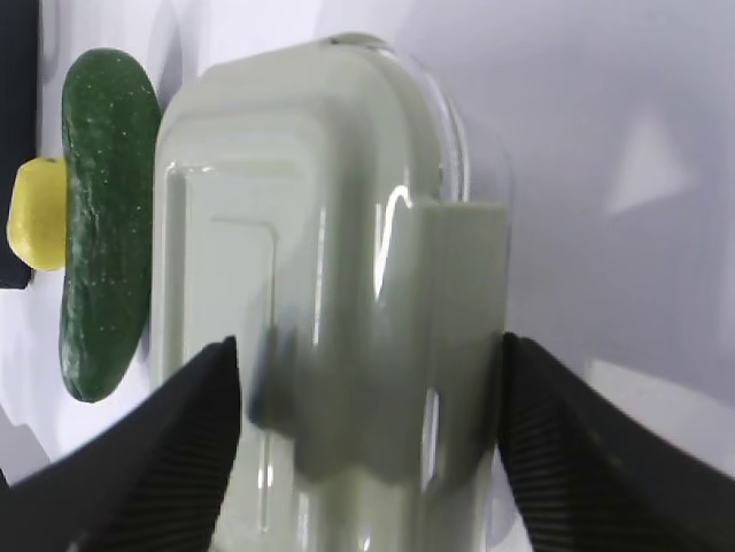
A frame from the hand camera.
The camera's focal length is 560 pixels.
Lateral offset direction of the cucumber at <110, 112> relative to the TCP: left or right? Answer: Left.
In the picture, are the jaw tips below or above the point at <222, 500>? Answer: Above.
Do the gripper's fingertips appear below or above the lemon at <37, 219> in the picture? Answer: Below.
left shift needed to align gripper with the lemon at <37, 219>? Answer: Yes.
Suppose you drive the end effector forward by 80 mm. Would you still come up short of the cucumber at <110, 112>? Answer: Yes.
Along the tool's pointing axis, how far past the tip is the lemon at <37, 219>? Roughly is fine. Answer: Around 20 cm.
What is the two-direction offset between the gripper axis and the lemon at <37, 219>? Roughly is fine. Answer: 18 cm to the left; 4 cm down.
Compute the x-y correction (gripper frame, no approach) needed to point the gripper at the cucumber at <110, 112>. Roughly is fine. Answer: 11 cm to the left; 3 cm up.
